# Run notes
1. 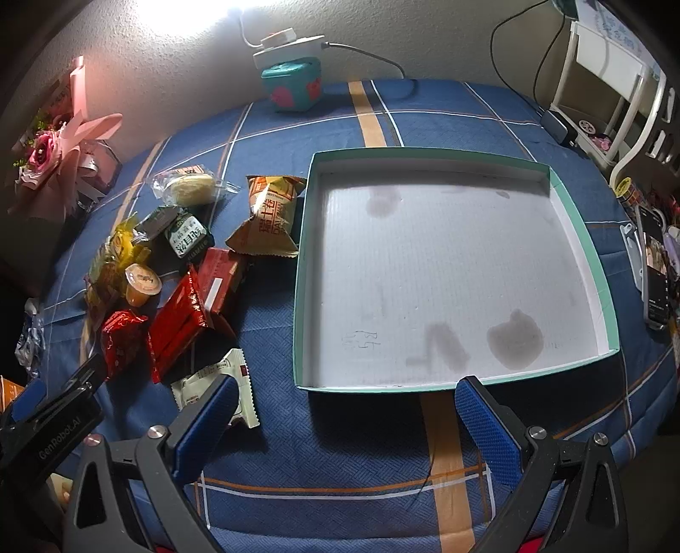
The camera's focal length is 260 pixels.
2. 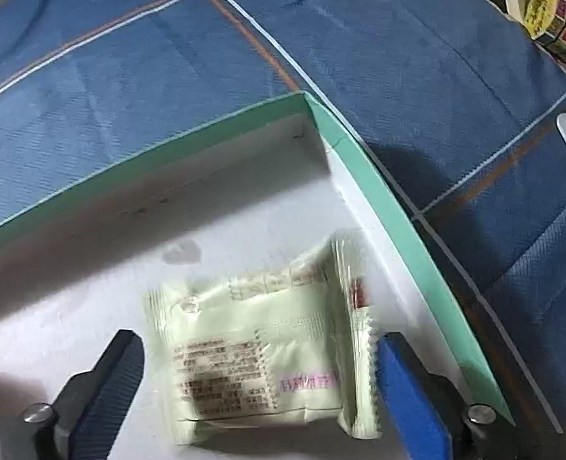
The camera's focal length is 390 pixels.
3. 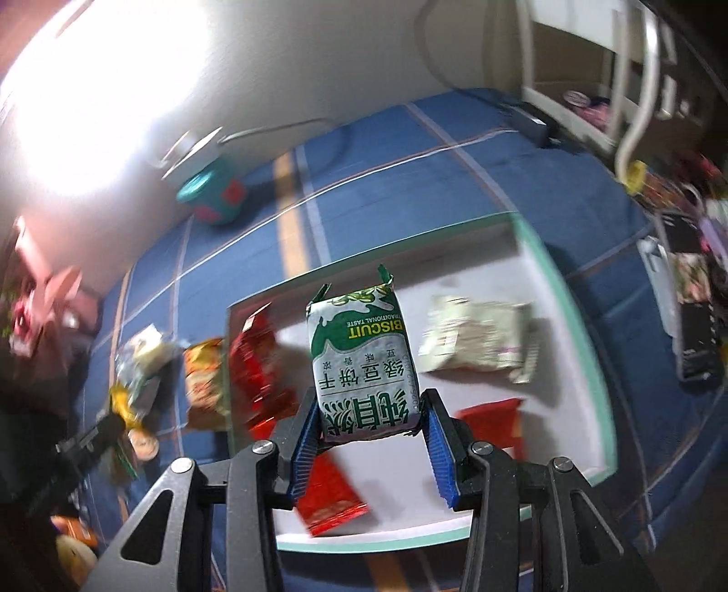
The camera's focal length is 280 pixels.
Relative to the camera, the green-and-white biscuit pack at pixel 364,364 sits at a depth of 10.6 centimetres.
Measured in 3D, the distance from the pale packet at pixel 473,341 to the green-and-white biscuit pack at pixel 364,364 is 11.7 centimetres.
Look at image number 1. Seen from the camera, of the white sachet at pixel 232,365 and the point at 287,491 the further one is the white sachet at pixel 232,365.
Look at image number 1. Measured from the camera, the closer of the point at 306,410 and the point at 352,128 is the point at 306,410.
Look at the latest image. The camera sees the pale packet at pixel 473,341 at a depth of 19.4 centimetres.
